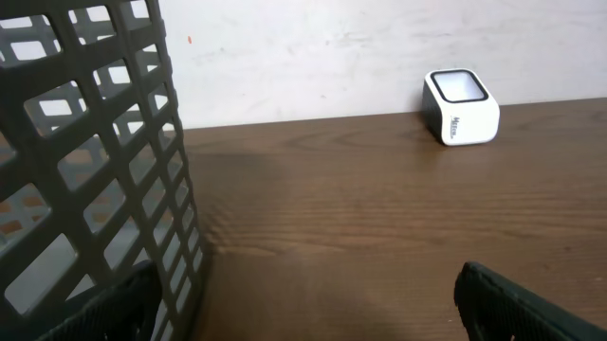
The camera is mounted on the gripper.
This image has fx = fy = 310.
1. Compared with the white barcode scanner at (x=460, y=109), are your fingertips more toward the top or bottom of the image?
bottom
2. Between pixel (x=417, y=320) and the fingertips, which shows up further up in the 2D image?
the fingertips
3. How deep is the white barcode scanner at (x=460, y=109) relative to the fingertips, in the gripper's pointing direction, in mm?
373
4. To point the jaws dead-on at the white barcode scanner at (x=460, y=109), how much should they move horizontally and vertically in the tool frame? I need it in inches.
right 8.9, then down 1.7
